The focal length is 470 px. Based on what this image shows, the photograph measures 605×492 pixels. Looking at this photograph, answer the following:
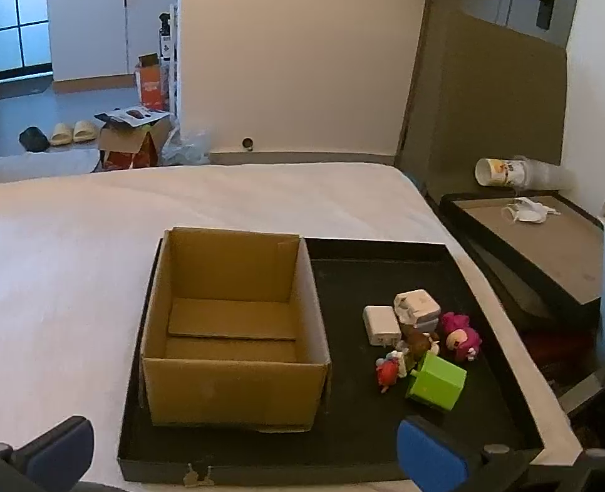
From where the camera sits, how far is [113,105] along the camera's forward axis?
2279 mm

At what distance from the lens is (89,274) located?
56.0cm

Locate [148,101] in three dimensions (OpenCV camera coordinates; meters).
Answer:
(-0.738, -0.734, 2.143)

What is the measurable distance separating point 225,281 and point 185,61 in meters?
1.29

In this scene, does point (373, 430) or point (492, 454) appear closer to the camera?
point (492, 454)

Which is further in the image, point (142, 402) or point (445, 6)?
point (445, 6)

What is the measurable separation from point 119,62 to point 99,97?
275 millimetres

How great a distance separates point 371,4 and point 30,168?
146.9cm

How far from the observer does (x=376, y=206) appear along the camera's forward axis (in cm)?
77.7

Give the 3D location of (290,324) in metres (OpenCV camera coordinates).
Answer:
(-0.013, 0.086, 0.512)

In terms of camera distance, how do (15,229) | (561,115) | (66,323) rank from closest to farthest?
(66,323)
(15,229)
(561,115)

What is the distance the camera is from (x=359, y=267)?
2.090ft

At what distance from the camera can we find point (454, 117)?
931mm

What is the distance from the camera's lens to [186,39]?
1.50 m

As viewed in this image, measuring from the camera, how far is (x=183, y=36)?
1492 mm

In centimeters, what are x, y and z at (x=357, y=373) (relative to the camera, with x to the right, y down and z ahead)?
(6.1, 13.4, 48.2)

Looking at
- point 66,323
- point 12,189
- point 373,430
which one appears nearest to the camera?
point 373,430

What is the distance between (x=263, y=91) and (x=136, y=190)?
106.9cm

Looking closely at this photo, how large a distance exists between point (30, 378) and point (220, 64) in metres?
1.42

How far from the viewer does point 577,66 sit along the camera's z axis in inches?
36.93

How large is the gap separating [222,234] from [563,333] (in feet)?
2.16

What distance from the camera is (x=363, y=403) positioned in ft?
1.47

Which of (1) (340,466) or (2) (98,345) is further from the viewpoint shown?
(2) (98,345)
